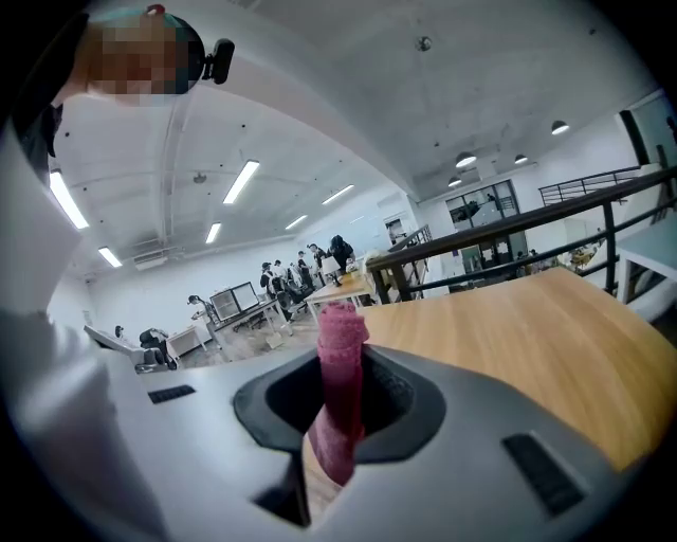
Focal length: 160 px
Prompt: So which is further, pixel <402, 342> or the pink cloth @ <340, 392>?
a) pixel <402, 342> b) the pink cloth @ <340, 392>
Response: a) pixel <402, 342>

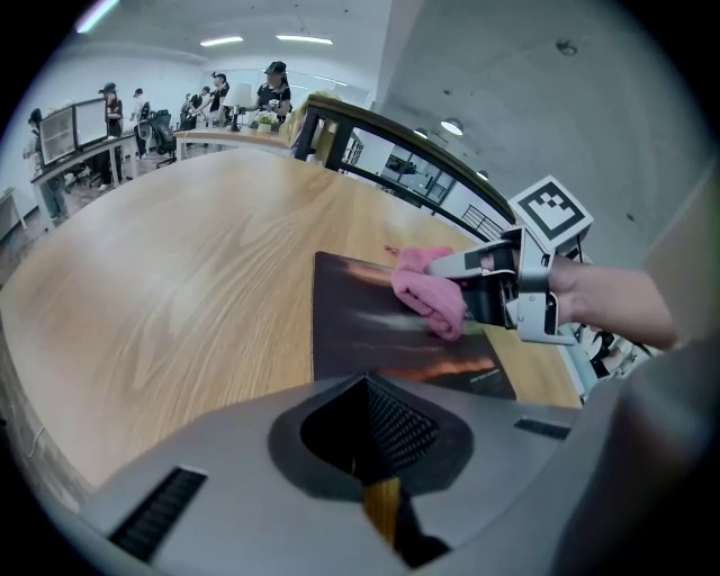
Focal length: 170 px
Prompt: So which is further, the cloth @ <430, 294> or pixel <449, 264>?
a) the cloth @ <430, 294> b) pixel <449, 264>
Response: b) pixel <449, 264>

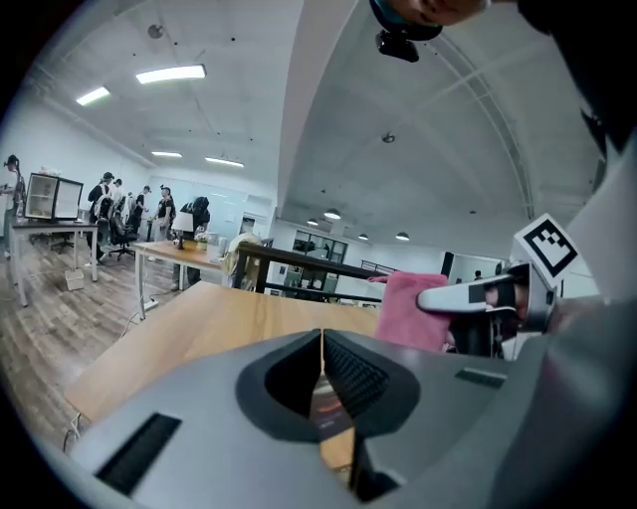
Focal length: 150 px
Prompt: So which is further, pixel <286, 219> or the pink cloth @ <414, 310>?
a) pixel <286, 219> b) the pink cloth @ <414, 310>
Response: a) pixel <286, 219>

